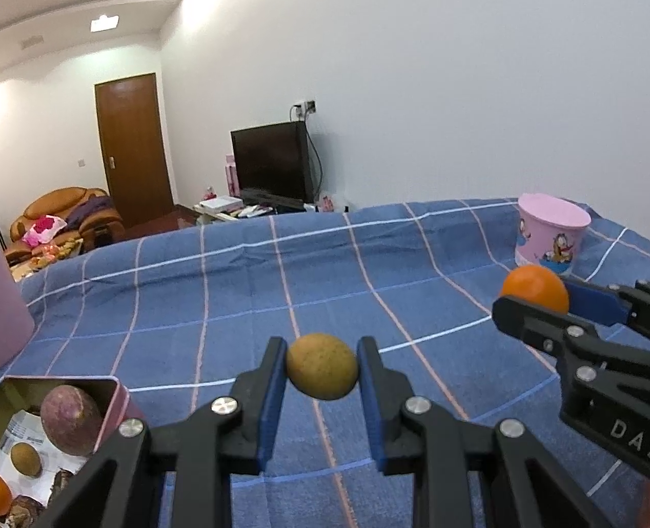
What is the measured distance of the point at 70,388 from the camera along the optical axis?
0.479 ft

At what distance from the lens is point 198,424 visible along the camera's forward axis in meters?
0.067

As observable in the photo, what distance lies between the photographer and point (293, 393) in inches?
8.30

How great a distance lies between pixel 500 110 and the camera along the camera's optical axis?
85.1cm

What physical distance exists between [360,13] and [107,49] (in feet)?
12.544

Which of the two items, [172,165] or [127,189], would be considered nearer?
[127,189]

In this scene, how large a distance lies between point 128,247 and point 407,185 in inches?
45.77

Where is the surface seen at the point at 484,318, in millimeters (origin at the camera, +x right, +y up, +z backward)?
(150, -51, -265)

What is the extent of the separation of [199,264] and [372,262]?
0.663ft

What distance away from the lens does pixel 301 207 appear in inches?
63.59

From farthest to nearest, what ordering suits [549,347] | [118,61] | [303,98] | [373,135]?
1. [118,61]
2. [303,98]
3. [373,135]
4. [549,347]

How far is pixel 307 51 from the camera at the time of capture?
4.635ft

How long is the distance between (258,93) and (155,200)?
9.114 feet

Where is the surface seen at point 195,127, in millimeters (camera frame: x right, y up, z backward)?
(-1353, 1429, -2855)

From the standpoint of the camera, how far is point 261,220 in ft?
1.256

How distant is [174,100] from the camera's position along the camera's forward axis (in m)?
3.127

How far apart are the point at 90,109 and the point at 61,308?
4.184 meters

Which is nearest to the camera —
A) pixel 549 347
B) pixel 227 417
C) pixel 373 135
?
pixel 227 417

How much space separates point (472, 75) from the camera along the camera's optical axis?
0.868 m

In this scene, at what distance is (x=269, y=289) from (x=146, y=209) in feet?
14.030

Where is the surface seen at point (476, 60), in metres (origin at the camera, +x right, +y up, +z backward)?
(0.533, 0.712, -0.831)

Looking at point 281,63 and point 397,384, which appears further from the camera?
point 281,63

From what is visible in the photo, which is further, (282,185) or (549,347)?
(282,185)
